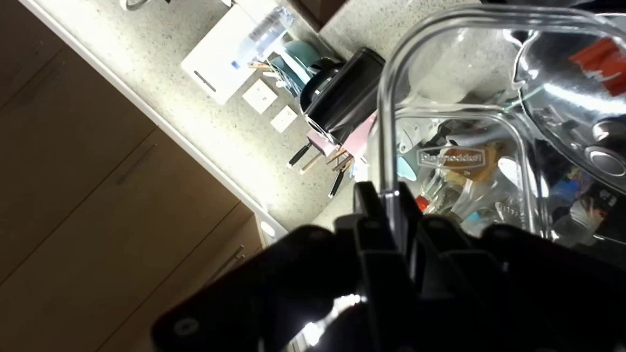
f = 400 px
- measured depth of point [350, 218] (m): 0.14
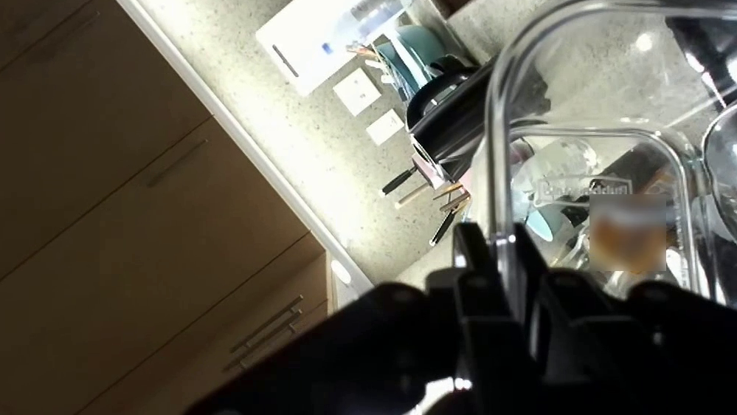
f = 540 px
- measured depth of point [465, 414] (m): 0.09
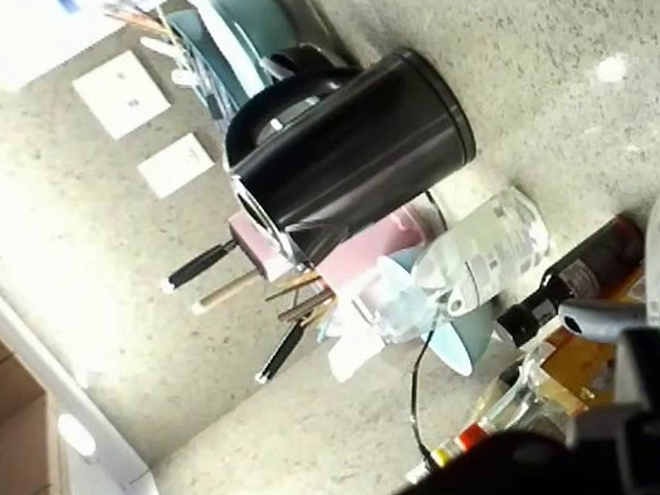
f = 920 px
- measured depth of point [24, 166] (m): 1.82
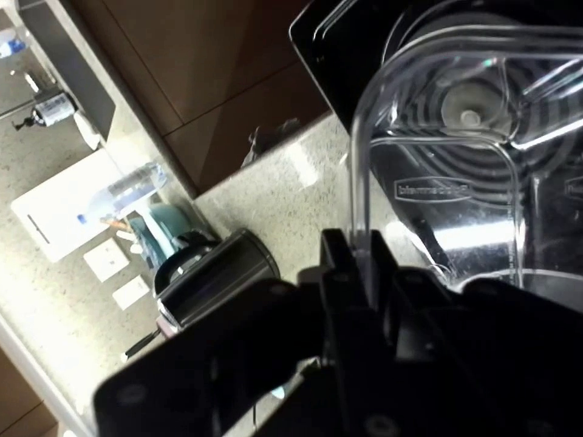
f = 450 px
- measured depth of point [100, 317] (m): 1.66
